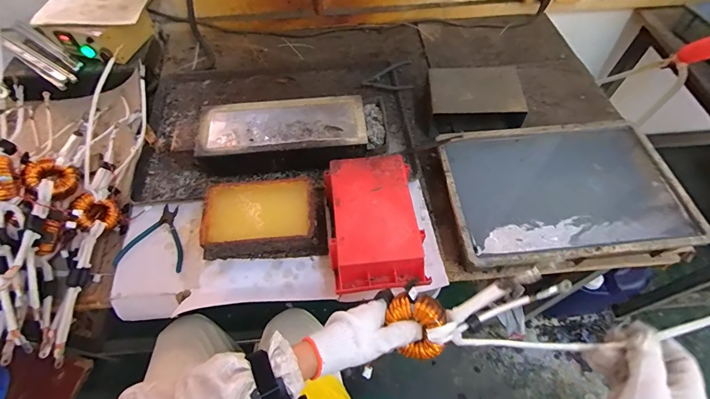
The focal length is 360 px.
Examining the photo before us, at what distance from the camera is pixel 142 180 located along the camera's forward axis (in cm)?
76.6

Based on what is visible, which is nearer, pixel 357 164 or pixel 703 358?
pixel 357 164

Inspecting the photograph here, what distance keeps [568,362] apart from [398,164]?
45.39 inches

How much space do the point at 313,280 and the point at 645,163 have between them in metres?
0.701

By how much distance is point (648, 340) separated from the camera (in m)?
0.342

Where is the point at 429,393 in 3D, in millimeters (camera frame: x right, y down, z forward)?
(257, 672, 1242)

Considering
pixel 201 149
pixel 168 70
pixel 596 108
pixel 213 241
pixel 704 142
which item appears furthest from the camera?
pixel 704 142

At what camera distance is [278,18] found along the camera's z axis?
3.466 feet

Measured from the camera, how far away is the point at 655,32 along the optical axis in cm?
114.1

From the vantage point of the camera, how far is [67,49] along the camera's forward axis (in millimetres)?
903

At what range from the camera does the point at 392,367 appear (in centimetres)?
125.5

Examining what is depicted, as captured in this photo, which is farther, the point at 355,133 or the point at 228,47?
the point at 228,47

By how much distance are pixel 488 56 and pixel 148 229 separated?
0.944m

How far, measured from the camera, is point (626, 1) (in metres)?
1.143

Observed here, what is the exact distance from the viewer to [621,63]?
1.263 meters

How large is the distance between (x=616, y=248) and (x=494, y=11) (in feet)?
2.697

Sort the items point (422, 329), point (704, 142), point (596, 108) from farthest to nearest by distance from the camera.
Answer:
point (704, 142) → point (596, 108) → point (422, 329)

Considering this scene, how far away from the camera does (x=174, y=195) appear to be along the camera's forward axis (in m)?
0.751

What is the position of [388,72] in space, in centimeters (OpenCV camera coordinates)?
(8.7, -33.2, 93.7)

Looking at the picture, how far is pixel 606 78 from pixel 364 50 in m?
0.936

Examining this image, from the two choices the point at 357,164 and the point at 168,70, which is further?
the point at 168,70

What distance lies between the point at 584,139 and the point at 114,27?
3.594 feet

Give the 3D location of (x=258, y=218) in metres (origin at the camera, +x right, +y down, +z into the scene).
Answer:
(-0.180, 0.035, 0.669)
